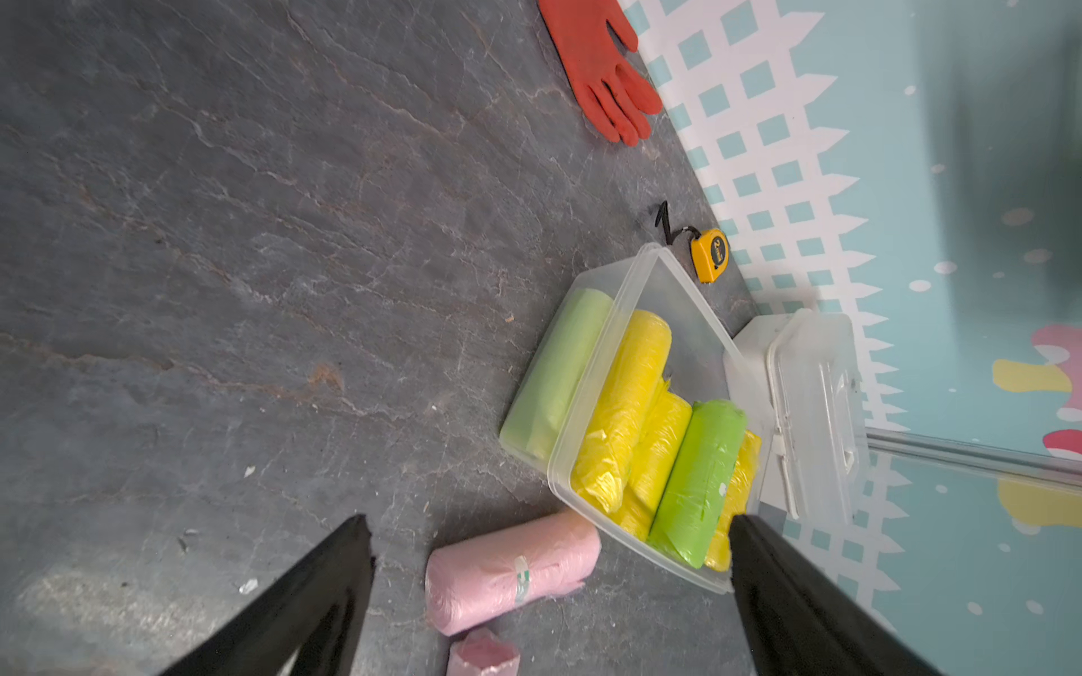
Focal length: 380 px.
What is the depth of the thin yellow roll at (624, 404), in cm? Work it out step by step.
Real size ≈ 13.7 cm
Edge pixels: (590, 503), (656, 315)
Apparent size = √((656 − 590)² + (503 − 315)²) = 199 px
Depth = focal length × real size / apparent size = 380 × 13.7 / 199 = 26.2 cm
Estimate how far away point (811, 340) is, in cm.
49.4
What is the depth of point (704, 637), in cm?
52.5
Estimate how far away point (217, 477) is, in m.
0.20
